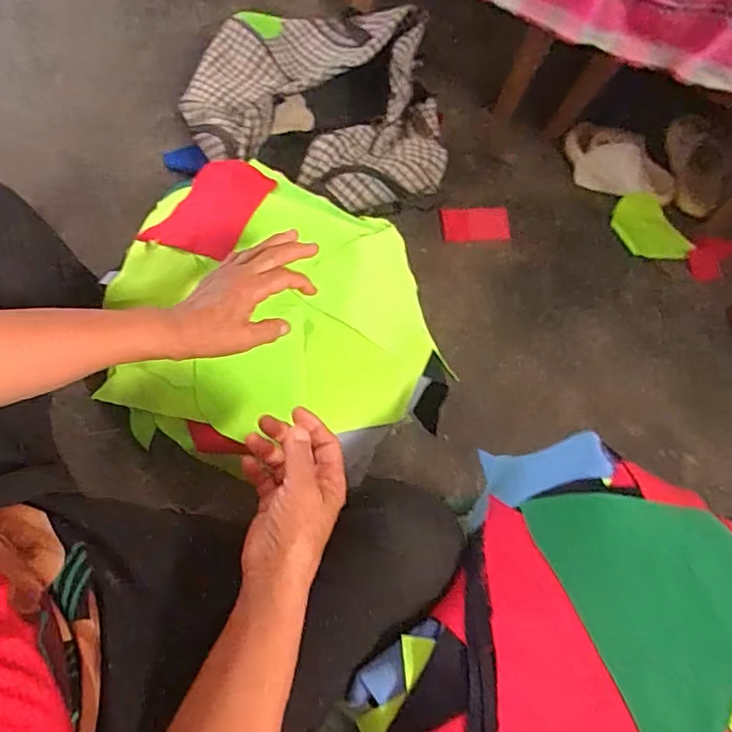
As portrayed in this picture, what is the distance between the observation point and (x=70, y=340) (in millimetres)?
401

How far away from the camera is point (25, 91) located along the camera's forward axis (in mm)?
989

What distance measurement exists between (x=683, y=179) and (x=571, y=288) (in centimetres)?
32.4

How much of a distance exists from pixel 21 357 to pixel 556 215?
982mm

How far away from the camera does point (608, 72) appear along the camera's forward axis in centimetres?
104.3

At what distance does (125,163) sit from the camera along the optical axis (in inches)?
38.66

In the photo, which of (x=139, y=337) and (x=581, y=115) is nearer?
(x=139, y=337)

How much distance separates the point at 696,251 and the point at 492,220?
1.279 feet

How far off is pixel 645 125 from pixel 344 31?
0.578 meters

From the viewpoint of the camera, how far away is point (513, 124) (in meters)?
1.131

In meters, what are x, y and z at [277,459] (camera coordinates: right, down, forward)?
(-0.076, 0.076, 0.457)

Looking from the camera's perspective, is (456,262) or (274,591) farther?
(456,262)

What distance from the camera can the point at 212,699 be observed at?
0.351m

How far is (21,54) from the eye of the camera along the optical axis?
3.281 ft

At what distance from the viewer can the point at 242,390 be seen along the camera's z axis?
1.799ft

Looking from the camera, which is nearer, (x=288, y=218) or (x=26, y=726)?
(x=26, y=726)

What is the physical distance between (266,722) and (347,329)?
1.205 feet

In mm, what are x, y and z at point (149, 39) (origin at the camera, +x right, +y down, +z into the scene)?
(-426, -636, 1049)

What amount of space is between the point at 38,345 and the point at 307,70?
0.823m

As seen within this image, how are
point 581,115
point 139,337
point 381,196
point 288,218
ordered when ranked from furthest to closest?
1. point 581,115
2. point 381,196
3. point 288,218
4. point 139,337

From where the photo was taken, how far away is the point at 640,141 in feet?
3.670

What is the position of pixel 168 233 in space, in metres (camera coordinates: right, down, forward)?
(-0.223, -0.148, 0.606)

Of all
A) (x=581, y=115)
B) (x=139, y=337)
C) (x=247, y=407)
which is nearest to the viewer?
(x=139, y=337)
